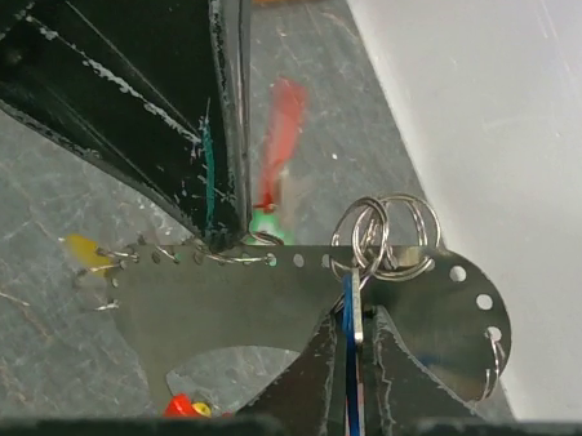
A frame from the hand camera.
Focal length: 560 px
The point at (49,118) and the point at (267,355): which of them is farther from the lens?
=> The point at (267,355).
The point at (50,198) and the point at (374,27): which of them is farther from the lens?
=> The point at (374,27).
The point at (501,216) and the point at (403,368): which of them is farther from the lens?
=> The point at (501,216).
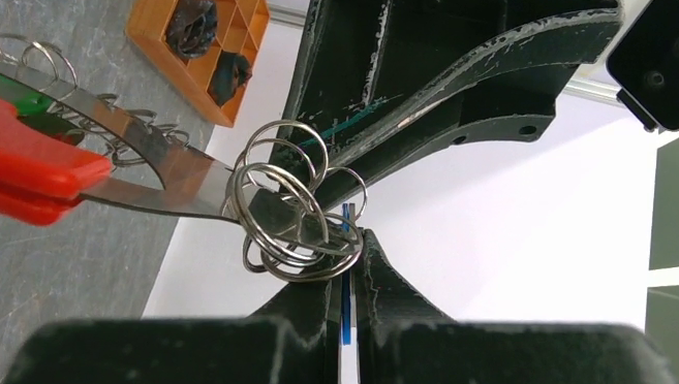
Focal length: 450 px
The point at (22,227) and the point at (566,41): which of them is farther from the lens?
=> The point at (22,227).
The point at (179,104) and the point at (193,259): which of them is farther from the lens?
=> The point at (193,259).
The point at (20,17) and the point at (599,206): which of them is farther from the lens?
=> The point at (599,206).
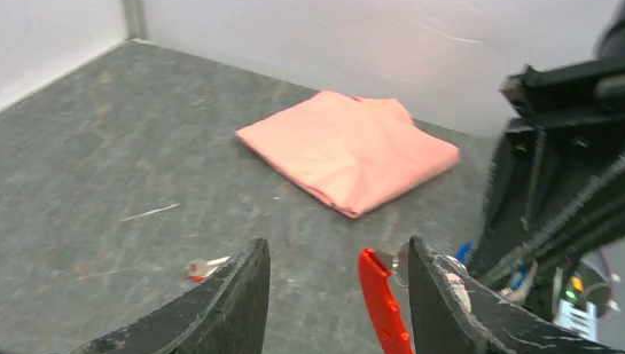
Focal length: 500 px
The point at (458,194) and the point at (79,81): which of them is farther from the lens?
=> The point at (79,81).
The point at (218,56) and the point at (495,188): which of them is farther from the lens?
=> The point at (218,56).
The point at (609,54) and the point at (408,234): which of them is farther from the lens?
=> The point at (408,234).
